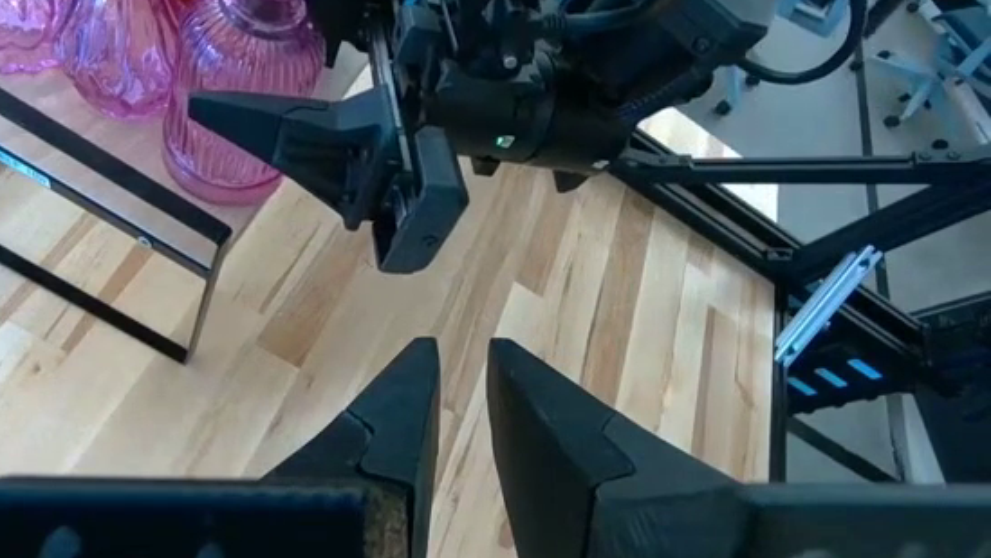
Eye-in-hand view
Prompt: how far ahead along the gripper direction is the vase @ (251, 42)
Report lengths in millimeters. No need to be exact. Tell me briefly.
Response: 146 mm more.

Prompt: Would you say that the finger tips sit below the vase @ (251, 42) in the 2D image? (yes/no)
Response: Yes.

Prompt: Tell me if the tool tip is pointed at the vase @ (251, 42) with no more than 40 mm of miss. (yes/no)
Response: No

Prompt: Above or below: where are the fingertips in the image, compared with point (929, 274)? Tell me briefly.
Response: The fingertips appear below point (929, 274) in the image.

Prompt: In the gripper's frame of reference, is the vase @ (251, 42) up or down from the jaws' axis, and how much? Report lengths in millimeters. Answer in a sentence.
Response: Move the gripper 59 mm up.

